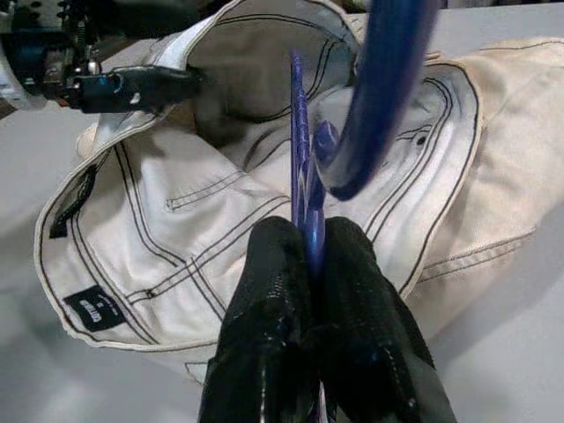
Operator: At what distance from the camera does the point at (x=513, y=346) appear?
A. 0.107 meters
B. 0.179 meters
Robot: B.
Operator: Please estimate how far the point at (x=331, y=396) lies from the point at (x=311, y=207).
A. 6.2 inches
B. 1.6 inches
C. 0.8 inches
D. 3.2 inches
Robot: B.
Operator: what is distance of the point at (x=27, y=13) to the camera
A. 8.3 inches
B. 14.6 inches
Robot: A.
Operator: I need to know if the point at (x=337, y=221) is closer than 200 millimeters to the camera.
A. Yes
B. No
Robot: A.
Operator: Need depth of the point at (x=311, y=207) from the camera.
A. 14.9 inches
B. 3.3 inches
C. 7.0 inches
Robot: B.
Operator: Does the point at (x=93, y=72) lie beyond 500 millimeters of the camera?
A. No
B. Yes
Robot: A.
